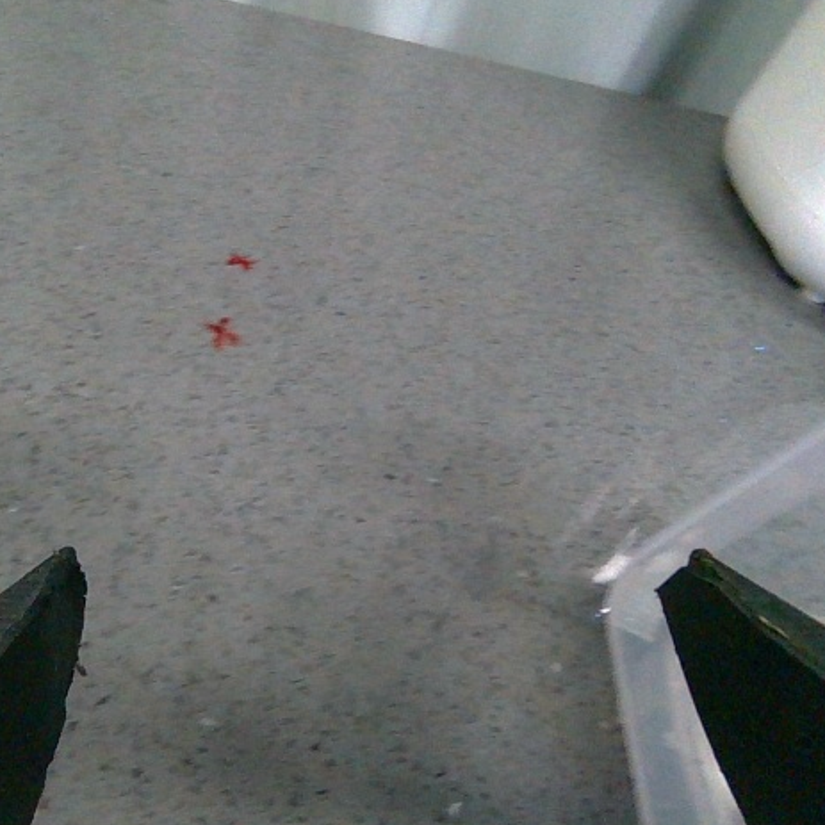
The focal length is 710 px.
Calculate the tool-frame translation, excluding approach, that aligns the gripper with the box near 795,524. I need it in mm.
178 mm right, then 98 mm down
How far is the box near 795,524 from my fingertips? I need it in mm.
245 mm
